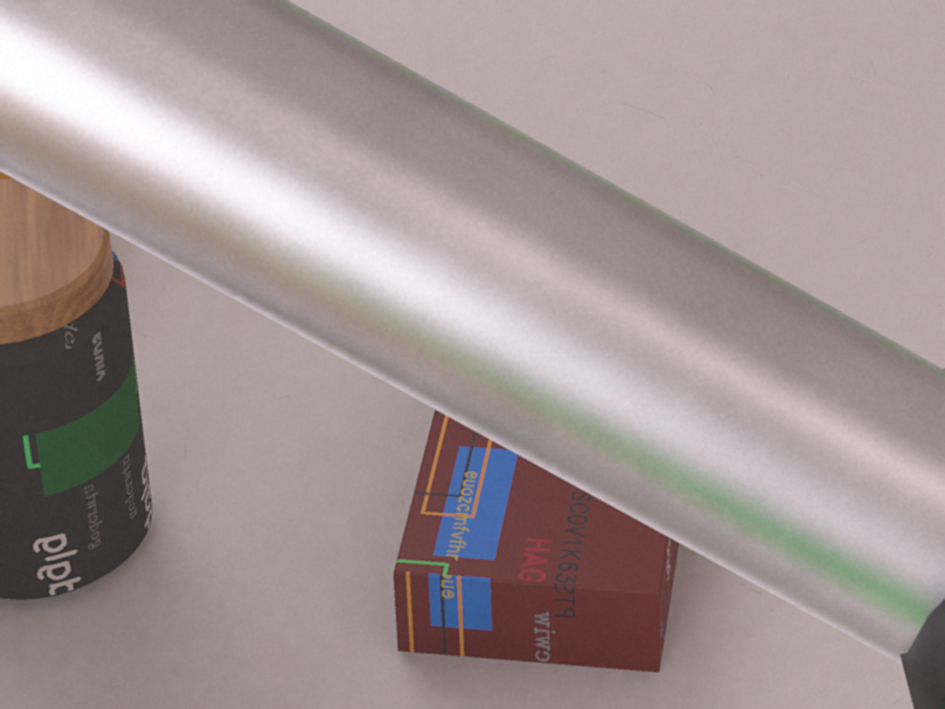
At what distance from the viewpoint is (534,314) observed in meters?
0.573

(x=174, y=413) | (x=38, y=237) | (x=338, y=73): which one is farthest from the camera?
(x=174, y=413)

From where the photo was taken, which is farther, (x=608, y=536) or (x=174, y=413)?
(x=174, y=413)

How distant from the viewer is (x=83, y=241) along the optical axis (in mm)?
1068

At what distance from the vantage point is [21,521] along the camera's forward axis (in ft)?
3.572

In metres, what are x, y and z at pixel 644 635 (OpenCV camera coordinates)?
(0.056, 0.092, 1.070)

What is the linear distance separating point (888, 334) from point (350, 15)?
313 mm

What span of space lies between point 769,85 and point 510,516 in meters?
0.333

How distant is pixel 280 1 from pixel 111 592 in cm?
56.2

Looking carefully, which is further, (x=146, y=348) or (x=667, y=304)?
(x=146, y=348)

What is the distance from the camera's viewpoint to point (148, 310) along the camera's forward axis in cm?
124.6

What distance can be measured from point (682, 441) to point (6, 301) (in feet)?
1.642

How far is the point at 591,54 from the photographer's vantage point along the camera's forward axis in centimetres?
137.9

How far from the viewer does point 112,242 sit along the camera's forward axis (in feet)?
4.206

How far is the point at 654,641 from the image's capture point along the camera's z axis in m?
1.071

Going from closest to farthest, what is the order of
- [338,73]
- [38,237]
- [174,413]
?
[338,73] < [38,237] < [174,413]

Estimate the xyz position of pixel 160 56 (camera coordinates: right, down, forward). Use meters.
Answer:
(-0.054, -0.051, 0.562)

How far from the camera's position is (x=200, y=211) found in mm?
569

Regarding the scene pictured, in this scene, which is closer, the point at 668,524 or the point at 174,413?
the point at 668,524

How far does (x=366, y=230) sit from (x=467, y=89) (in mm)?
798

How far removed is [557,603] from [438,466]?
0.074 m

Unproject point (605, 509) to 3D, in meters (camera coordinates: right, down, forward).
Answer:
(0.045, 0.052, 1.091)

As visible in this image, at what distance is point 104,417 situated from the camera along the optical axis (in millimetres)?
1083
